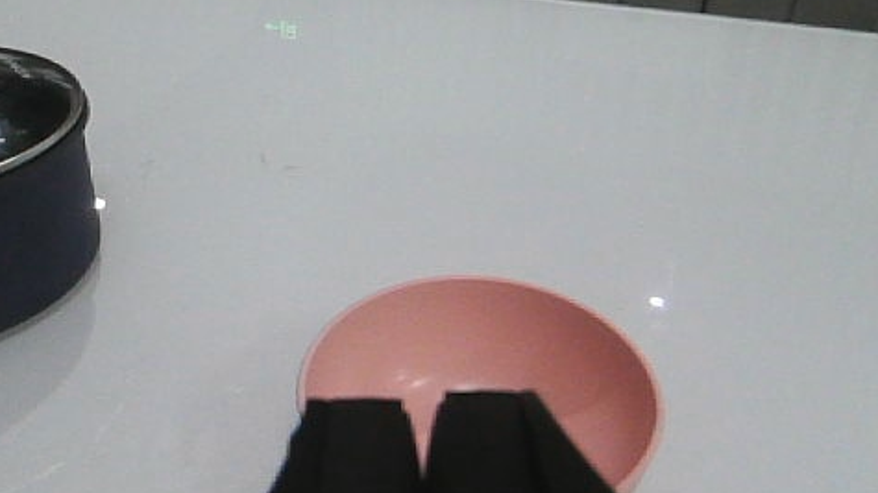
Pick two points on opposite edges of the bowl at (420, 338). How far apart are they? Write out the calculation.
Physical size ≈ 13.3 cm
Edge pixels: (315, 343), (661, 403)
Size in pixels = √((661 - 315)² + (403 - 343)²) = 351 px
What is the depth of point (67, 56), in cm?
74.1
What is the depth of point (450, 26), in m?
0.820
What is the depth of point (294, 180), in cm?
57.9
